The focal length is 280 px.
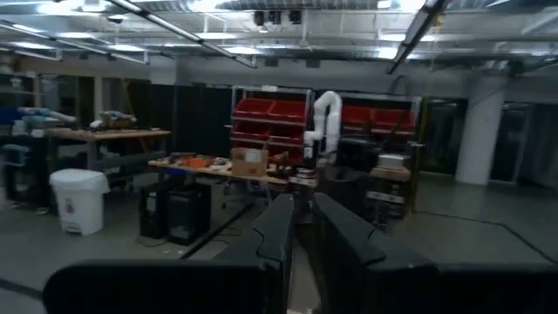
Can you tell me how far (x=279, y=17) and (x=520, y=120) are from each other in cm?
469.4

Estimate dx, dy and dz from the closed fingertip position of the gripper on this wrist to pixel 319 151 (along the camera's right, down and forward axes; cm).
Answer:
(35.5, -9.9, 255.6)

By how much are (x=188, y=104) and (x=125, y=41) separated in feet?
5.418

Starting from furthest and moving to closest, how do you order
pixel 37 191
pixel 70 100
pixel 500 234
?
pixel 70 100, pixel 500 234, pixel 37 191

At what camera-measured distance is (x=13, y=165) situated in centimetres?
307.6

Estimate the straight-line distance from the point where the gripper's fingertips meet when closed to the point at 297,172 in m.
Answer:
2.860

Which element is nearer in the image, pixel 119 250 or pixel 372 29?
pixel 119 250

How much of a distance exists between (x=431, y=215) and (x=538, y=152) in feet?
8.758

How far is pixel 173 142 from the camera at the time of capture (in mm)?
4548

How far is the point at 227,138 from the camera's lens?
4623 mm

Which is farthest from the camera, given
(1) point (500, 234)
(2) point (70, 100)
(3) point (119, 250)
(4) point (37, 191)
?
(2) point (70, 100)

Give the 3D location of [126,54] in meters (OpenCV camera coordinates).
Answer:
(-2.779, -1.901, 5.056)

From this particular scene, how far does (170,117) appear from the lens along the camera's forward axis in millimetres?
4627

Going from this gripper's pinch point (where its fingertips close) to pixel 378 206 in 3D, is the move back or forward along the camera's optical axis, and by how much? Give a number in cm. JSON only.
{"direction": "forward", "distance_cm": 31.0}

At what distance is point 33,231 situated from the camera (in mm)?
2756

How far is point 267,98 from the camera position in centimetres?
484.3

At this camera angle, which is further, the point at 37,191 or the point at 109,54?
the point at 109,54

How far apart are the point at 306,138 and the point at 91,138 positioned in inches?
89.71

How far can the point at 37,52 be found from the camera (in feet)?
14.786

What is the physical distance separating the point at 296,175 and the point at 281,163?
0.262 meters

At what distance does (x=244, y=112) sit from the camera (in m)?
4.728

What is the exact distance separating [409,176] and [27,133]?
3890 millimetres

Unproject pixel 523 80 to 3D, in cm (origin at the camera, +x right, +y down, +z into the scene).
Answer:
(423.6, -137.9, 486.9)

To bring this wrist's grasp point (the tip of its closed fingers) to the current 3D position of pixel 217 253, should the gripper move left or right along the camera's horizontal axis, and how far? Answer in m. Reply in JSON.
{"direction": "left", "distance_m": 0.634}

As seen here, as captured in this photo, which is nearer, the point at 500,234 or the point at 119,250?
the point at 119,250

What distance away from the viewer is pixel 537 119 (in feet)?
16.507

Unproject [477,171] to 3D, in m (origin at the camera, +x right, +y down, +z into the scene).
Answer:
(3.575, 0.211, 5.084)
